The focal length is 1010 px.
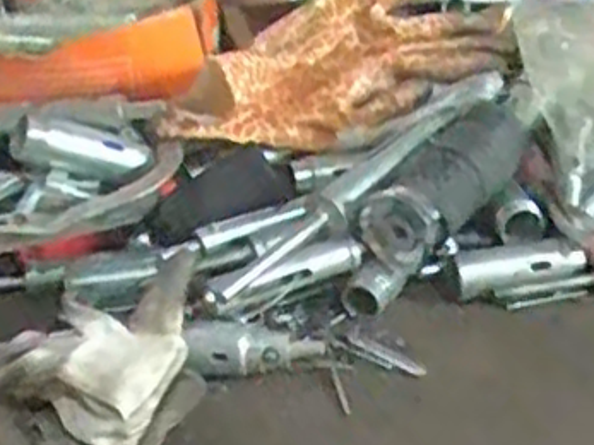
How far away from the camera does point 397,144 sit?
54.1 cm

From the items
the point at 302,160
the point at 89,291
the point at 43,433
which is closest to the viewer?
the point at 43,433

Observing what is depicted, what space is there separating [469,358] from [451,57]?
0.184 meters

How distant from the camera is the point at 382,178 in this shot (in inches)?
20.33

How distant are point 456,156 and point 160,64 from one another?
0.172 meters

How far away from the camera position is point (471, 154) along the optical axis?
20.36 inches

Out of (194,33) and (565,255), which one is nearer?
(565,255)

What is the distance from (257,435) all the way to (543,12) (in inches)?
11.91

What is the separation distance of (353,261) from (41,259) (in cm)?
15.6

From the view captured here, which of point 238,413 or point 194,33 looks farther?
point 194,33

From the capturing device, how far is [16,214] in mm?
504

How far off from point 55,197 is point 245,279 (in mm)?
107

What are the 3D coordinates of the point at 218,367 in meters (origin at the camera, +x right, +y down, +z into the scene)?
(-0.035, 0.065, 0.461)

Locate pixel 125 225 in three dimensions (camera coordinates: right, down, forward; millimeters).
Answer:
(-88, 1, 530)

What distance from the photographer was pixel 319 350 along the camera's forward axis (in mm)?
466

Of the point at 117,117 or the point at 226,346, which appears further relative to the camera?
the point at 117,117

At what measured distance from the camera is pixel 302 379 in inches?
17.98

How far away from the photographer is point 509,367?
1.552ft

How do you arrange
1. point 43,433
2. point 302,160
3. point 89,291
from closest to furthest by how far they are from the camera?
1. point 43,433
2. point 89,291
3. point 302,160

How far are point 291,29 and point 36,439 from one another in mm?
271

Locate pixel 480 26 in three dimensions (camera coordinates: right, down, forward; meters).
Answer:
(0.111, -0.119, 0.603)

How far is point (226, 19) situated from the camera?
647mm

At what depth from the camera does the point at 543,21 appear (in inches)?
22.43
